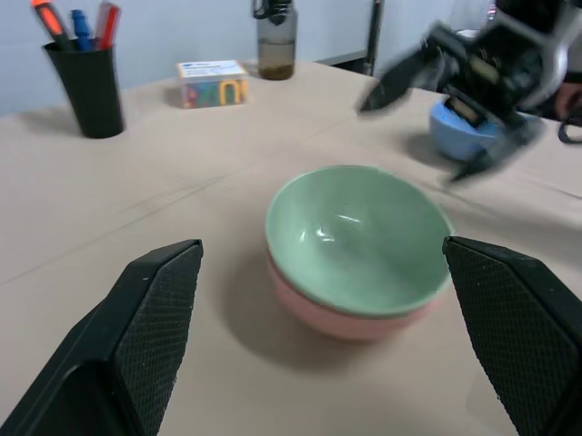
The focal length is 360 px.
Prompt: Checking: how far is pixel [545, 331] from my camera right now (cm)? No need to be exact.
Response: 6 cm or so.

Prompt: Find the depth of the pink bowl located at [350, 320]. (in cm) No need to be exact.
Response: Looks like 21 cm.

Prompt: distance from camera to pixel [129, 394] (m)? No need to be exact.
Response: Somewhere near 0.06 m.

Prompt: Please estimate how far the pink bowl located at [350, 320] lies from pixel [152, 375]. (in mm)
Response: Around 154 mm.

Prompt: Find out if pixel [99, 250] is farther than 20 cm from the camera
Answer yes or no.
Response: Yes.

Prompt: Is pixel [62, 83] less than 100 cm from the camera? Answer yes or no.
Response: Yes.

